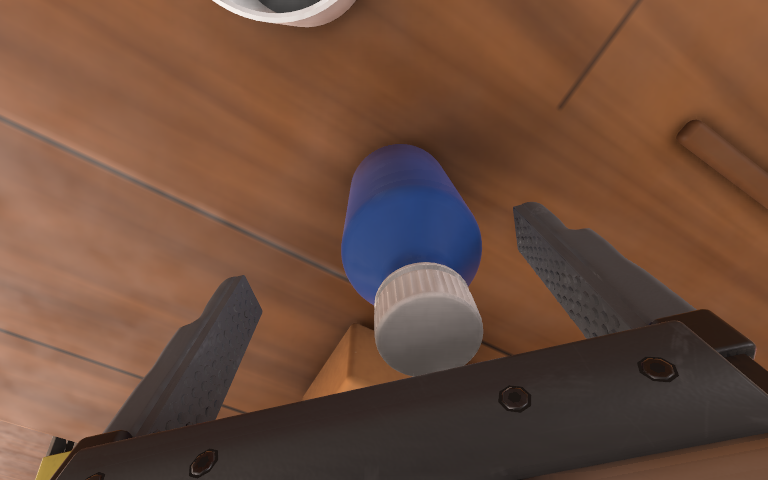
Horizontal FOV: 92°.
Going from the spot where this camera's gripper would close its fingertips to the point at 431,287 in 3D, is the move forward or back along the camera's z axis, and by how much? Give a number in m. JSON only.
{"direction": "back", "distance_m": 0.062}

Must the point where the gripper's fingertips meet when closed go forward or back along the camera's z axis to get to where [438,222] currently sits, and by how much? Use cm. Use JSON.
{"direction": "back", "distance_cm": 3.4}

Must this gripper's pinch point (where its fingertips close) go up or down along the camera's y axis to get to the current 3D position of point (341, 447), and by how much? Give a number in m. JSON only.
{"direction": "down", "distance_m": 0.022}

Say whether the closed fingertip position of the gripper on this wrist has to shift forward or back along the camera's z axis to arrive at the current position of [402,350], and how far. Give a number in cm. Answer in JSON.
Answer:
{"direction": "back", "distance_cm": 5.7}

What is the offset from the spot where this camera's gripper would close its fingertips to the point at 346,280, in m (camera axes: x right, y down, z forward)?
(-0.021, 0.016, 0.073)

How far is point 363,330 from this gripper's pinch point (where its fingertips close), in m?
0.096

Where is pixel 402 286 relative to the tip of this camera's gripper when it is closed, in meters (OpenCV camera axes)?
(0.006, 0.003, -0.058)

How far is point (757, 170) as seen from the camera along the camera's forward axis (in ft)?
0.640

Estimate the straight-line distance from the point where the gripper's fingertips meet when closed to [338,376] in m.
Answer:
0.094

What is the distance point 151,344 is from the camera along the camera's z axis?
24.3cm

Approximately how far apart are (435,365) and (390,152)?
10.5 centimetres

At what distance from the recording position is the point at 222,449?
6.1cm

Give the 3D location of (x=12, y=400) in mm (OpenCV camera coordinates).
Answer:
(-262, 113, 260)

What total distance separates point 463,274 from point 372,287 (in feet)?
0.101

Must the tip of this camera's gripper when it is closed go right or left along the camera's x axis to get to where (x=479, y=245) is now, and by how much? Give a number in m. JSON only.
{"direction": "right", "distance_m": 0.035}

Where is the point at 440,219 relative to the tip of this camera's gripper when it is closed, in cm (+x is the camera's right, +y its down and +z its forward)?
(2.0, -1.6, -3.4)

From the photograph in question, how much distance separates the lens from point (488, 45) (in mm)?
172

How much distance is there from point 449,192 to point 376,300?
0.048m

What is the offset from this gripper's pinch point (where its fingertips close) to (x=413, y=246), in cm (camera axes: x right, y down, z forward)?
(1.1, -0.7, -3.9)

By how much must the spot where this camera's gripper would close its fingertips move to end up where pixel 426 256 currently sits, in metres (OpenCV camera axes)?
(0.014, -0.004, -0.042)
